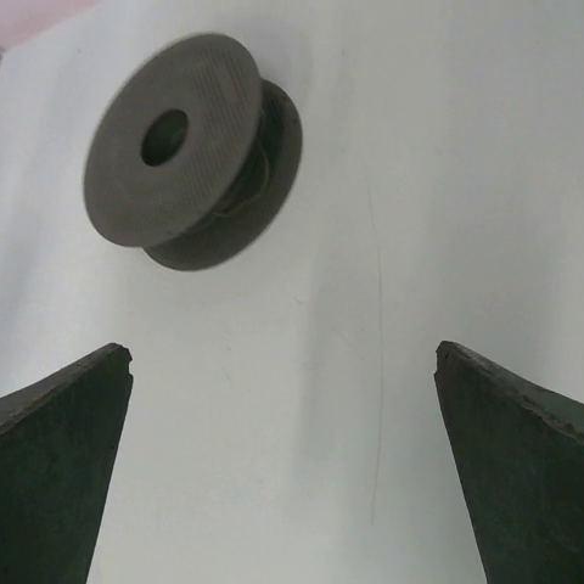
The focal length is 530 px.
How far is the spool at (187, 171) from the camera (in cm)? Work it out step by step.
Real size ≈ 17.8 cm
Opposite edges: (147, 252), (247, 51)
Size in pixels = √((247 - 147)² + (252 - 51)²) = 225 px
Distance from the camera = focal length × real size / size in pixels = 530 × 17.8 / 225 = 41.9 cm
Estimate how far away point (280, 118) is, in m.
0.47
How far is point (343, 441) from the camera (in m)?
0.35
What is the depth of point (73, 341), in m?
0.53
